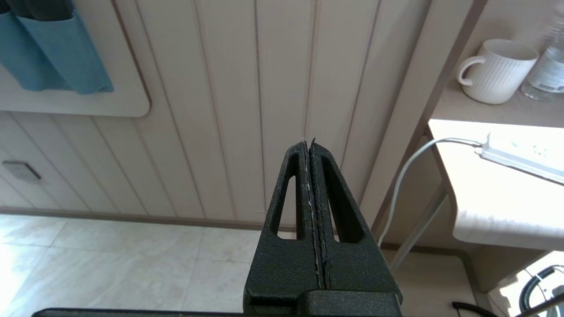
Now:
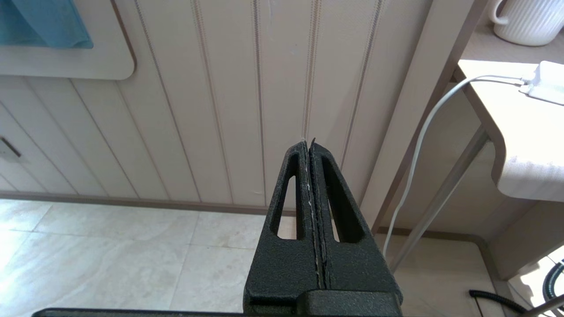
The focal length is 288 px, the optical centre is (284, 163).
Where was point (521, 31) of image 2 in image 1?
[483, 91]
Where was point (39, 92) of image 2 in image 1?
[62, 126]
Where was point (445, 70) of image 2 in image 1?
[418, 127]
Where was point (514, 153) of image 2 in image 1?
[464, 208]
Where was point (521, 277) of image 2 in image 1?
[501, 289]
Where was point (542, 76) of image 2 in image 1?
[490, 144]
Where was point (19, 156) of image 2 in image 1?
[39, 178]
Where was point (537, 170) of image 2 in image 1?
[481, 224]
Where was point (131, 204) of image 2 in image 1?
[141, 220]
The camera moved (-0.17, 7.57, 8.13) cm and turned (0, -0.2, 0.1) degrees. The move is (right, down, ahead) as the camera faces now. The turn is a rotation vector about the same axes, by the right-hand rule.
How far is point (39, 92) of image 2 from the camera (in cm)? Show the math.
Same point in image 1: (62, 126)
Lens distortion: small
Corrected for the turn = (62, 126) rotated by (0, 0.2, -0.1) degrees = (64, 126)
Shift in y = 126 - 92 = 34 px
Pixels from centre = 126 - 163 = -37 px
Depth = (focal length * move down - pixels from centre * move ahead) / shift = (288 * 7.57 - (-37) * 8.13) / 34 = (2180.16 - (-300.81)) / 34 = 2480.97 / 34 = 73.0 cm
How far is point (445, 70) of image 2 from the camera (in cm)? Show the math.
Same point in image 1: (418, 127)
Lens distortion: small
Corrected for the turn = (418, 127) rotated by (0, 0.2, -0.1) degrees = (419, 127)
Shift in y = 127 - 70 = 57 px
Pixels from centre = 127 - 163 = -36 px
Depth = (focal length * move down - pixels from centre * move ahead) / shift = (288 * 7.57 - (-36) * 8.13) / 57 = (2180.16 - (-292.68)) / 57 = 2472.84 / 57 = 43.4 cm
